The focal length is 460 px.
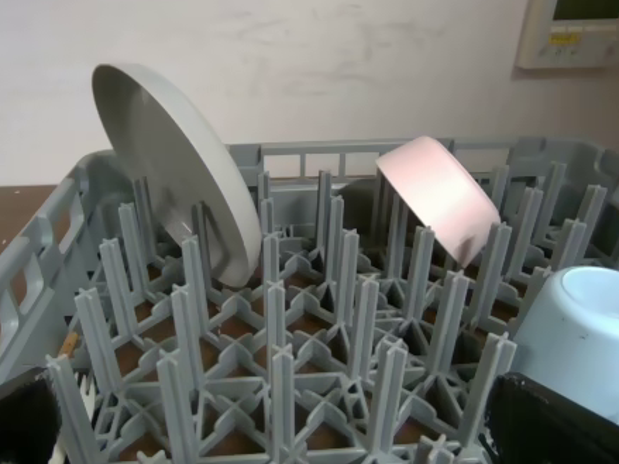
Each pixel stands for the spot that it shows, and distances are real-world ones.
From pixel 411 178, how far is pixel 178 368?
231 mm

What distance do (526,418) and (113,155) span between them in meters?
0.411

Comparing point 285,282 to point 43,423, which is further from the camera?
point 285,282

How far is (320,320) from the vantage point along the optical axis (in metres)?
0.362

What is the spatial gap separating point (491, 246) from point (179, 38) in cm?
41.7

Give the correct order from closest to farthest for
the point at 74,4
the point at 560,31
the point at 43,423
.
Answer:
1. the point at 43,423
2. the point at 74,4
3. the point at 560,31

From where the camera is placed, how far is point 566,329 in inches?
8.83

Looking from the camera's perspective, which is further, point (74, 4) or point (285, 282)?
point (74, 4)

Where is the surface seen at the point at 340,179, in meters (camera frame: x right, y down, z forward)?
(0.031, -0.053, 0.471)

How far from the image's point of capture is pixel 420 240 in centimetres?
33.0

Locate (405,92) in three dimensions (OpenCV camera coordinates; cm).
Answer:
(12.2, -17.9, 59.6)

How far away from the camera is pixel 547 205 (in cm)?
48.3

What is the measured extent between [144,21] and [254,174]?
241 mm

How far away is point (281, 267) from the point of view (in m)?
0.419

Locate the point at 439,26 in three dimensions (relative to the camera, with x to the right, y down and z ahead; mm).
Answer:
(156, -249, 562)

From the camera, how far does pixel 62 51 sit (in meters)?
0.515

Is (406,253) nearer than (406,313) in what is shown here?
No

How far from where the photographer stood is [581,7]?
1.853 ft

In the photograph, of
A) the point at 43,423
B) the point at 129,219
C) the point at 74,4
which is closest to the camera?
the point at 43,423

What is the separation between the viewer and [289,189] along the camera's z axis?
1.508 ft

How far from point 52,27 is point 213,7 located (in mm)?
188

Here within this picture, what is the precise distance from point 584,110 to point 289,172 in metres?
0.421

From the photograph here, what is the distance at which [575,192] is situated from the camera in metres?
0.487
